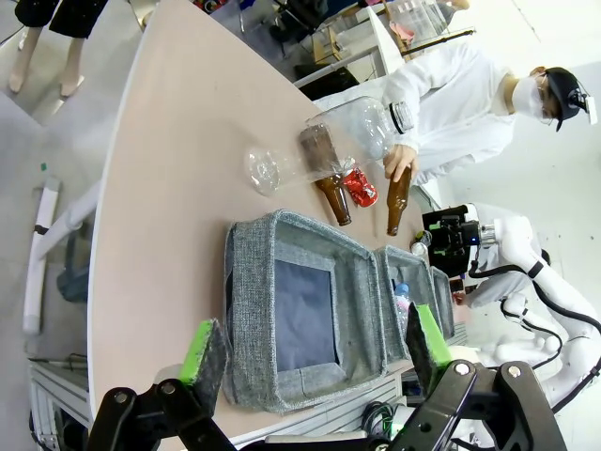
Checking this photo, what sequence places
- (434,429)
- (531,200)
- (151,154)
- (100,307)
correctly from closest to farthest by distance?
(434,429), (100,307), (151,154), (531,200)

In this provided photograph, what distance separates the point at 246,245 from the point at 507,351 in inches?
79.74

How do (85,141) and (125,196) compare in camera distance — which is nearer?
(125,196)

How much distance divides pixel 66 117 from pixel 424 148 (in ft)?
4.262

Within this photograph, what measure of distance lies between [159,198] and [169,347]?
153 millimetres

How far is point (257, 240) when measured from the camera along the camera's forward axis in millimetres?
367

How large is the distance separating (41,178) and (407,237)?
1254 mm

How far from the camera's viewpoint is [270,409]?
333 millimetres

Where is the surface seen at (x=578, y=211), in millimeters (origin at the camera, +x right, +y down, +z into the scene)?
(2965, -200, 2765)

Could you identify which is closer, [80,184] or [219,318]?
[219,318]

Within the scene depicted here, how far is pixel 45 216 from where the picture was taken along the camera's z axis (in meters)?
0.889

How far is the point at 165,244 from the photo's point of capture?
33.3 centimetres

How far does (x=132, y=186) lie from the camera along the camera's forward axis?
0.312 m

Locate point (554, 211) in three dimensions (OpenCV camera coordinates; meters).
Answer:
(2.738, -0.203, 2.958)

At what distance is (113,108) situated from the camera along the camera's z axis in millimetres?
1204

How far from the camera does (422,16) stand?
219.5cm

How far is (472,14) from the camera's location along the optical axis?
8.691ft

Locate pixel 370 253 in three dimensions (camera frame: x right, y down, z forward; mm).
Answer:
(119, 39, 575)

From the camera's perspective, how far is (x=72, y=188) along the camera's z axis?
101.3 cm

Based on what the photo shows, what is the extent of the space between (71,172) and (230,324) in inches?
41.10

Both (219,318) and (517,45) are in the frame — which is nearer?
(219,318)

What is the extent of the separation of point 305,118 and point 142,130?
0.389m

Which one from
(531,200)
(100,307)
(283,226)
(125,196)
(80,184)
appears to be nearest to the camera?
(100,307)
